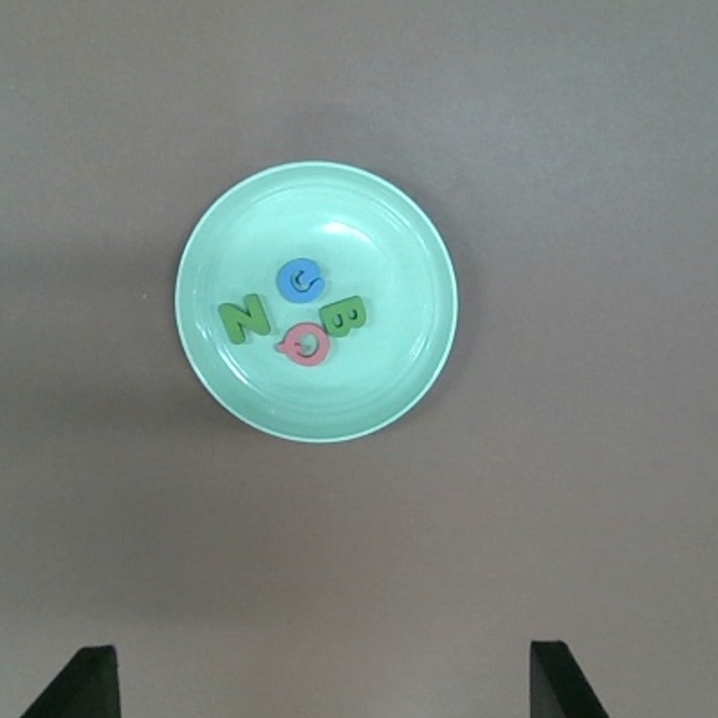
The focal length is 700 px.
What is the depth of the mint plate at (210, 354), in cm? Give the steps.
Actual size ≈ 19.8 cm
Opposite edges: (175, 303), (457, 303)
Size in pixels = 457 − 175 = 282 px
Distance from the camera = focal length × actual size / size in pixels = 700 × 19.8 / 282 = 49.1 cm
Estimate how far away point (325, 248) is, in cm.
49.9
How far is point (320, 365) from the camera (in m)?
0.523
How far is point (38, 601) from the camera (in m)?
0.583
